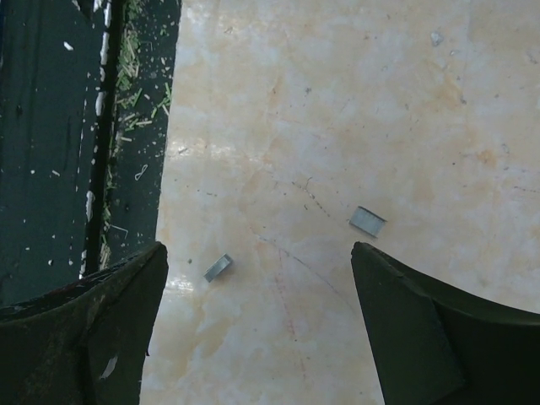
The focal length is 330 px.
Would you say point [74, 316] is behind point [375, 47], depth-wise, from the camera's view? (Y/N)
N.

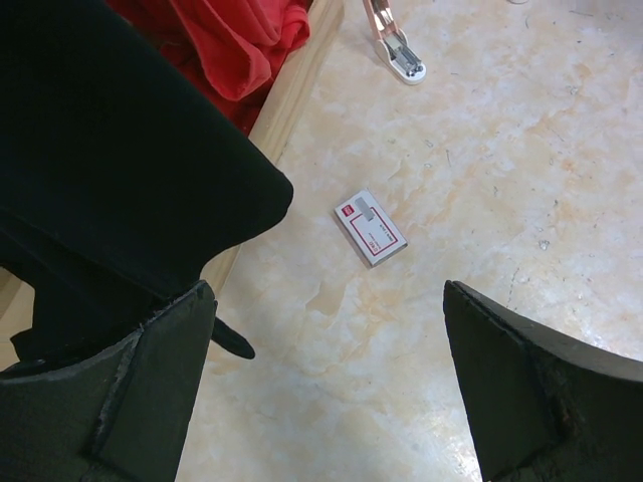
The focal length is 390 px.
Would you say point [258, 76] is behind point [454, 37], depth-wise, from the camera's view? (Y/N)
N.

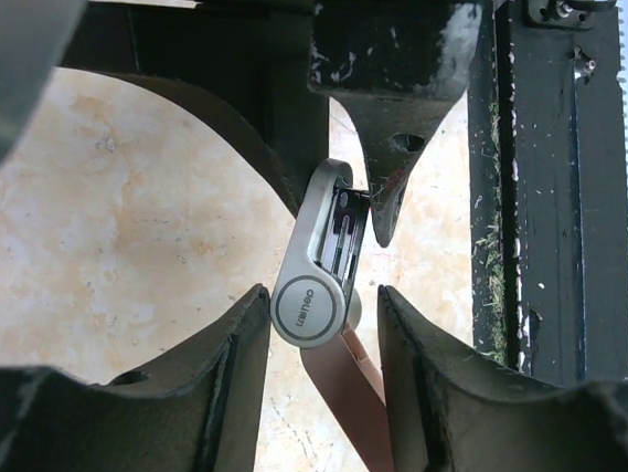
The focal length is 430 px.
Would you say point [378, 427] is behind point [41, 358], depth-wise, from the camera's view? (Y/N)
N.

